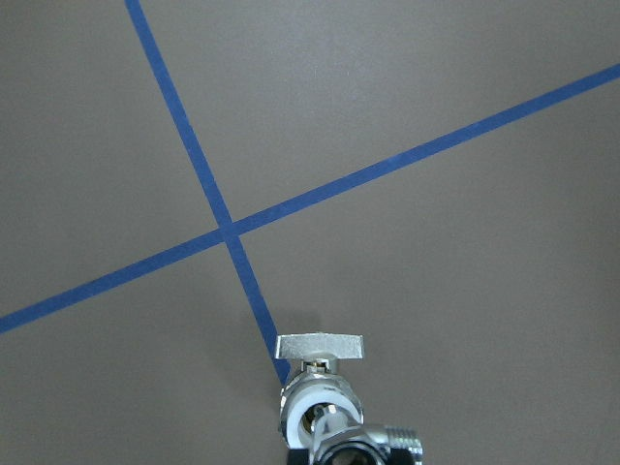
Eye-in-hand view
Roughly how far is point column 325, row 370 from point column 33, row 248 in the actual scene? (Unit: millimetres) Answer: around 215 millimetres
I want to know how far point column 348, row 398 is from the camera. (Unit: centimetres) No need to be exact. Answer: around 21 centimetres
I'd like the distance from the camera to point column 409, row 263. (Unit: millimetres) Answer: around 304 millimetres
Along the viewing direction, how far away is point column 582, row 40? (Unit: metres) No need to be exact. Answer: around 0.33 metres
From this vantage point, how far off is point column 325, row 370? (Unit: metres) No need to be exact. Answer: around 0.23 metres
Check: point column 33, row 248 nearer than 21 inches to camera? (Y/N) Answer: Y
